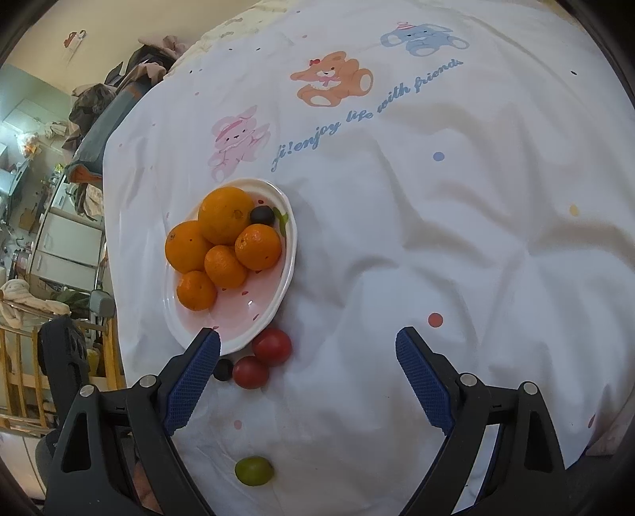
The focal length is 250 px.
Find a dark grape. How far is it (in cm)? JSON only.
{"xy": [261, 214], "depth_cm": 23.3}
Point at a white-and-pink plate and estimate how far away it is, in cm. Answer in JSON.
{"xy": [287, 273], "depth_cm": 19.5}
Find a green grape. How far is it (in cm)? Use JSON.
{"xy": [254, 470], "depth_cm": 14.8}
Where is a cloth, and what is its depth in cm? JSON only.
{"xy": [436, 237], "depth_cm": 16.0}
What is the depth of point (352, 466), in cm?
12.9
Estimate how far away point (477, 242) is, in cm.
14.3
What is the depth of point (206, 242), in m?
0.25
